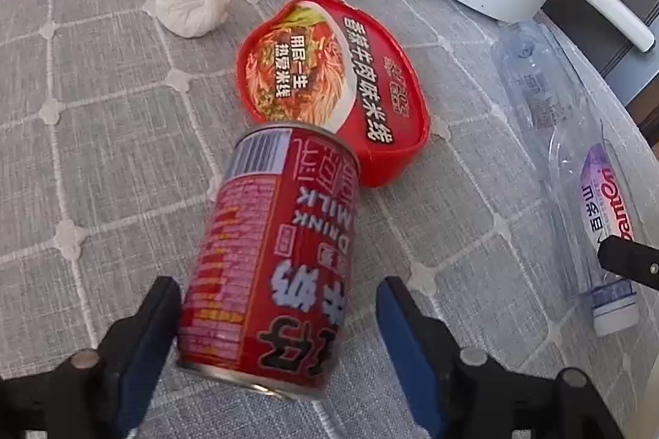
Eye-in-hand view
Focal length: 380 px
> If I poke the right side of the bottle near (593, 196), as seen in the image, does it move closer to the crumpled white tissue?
Yes
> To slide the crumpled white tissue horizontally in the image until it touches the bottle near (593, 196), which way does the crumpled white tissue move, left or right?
Right
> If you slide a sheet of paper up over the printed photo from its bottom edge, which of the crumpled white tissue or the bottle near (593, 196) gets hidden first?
The bottle
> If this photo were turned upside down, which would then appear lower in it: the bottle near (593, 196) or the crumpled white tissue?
The crumpled white tissue
